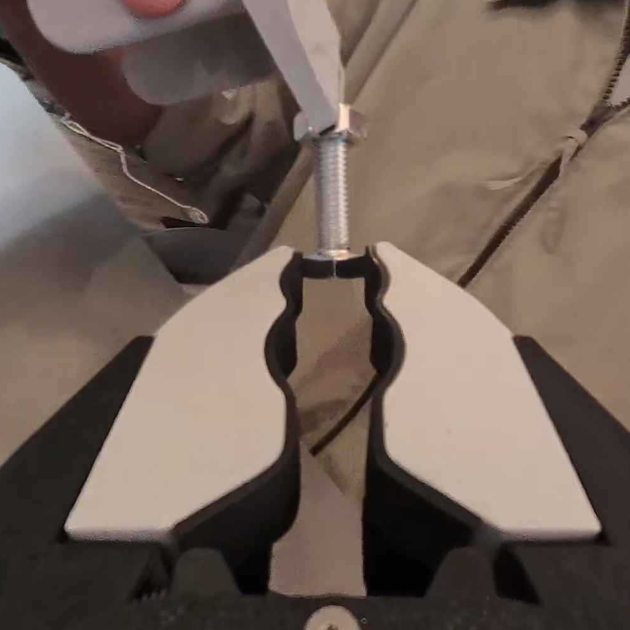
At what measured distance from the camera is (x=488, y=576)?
5.8 centimetres

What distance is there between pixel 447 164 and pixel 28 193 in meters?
0.293

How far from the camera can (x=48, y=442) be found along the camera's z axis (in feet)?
0.253

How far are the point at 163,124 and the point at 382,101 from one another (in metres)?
0.170

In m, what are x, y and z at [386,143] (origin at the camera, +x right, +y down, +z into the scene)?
(0.053, -0.124, 0.354)

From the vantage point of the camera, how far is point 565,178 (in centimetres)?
30.1

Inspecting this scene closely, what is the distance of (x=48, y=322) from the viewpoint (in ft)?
0.876

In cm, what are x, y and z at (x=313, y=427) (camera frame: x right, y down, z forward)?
(0.1, 7.6, 35.8)

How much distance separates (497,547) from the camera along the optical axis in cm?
6.3

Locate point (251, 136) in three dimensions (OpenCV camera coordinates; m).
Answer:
(-0.050, -0.150, 0.416)

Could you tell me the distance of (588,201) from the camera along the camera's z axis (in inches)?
11.49

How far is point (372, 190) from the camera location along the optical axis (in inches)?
13.91

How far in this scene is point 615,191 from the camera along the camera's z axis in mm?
284

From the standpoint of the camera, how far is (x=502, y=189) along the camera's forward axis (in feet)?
1.037

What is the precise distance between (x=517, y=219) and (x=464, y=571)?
0.292 metres
